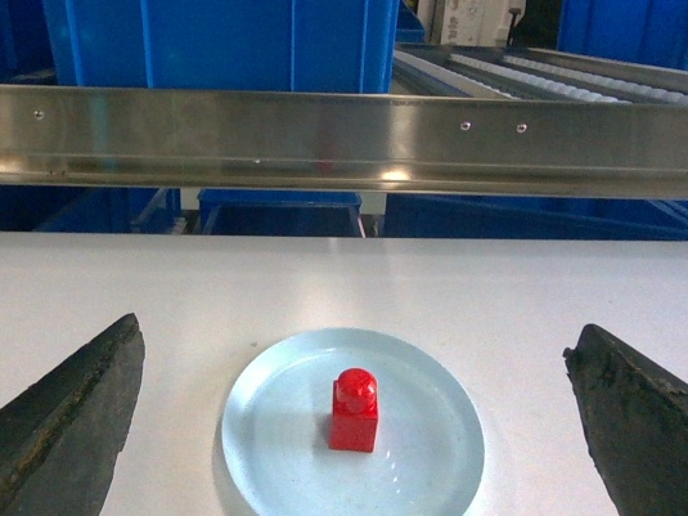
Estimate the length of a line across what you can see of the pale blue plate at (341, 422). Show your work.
True span ~ 18.4 cm
Opposite edges: (221, 422), (479, 422)
Apparent span = 479 - 221 = 258 px
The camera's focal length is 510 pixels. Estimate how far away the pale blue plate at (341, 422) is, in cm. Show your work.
Distance from the camera = focal length * true span / apparent span = 510 * 18.4 / 258 = 36.4 cm
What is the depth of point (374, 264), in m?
0.56
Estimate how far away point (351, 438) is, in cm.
35.4
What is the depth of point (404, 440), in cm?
36.7
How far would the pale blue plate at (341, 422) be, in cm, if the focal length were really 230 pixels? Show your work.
Distance from the camera = focal length * true span / apparent span = 230 * 18.4 / 258 = 16.4 cm
